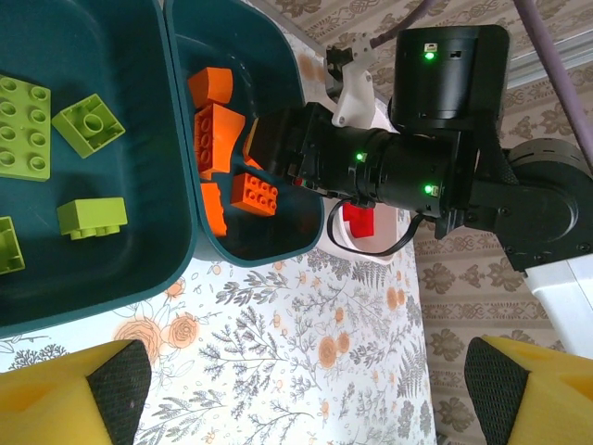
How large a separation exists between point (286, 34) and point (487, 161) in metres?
0.397

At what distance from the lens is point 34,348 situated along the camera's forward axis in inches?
8.93

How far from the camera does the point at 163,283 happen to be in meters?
0.231

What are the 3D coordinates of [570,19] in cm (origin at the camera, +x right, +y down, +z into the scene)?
(46.0, -34.5, 60.8)

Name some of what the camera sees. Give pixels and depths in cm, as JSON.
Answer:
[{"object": "red brick", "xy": [359, 221], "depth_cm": 54.7}, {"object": "flowered table", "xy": [306, 352], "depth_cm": 43.5}]

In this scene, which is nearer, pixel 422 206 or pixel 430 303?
pixel 422 206

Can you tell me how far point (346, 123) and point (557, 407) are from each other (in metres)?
0.266

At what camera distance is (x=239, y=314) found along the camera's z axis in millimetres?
363

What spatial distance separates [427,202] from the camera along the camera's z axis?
9.63 inches

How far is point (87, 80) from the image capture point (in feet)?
0.901

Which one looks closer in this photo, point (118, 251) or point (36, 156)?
point (36, 156)

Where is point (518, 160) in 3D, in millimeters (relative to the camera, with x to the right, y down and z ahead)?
(137, -39, 223)

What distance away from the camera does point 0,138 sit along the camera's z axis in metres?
0.219

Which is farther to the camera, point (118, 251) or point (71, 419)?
point (118, 251)

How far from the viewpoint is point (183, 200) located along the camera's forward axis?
262mm

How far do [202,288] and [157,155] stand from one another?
130 millimetres

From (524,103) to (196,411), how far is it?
786mm

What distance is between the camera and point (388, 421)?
0.566m
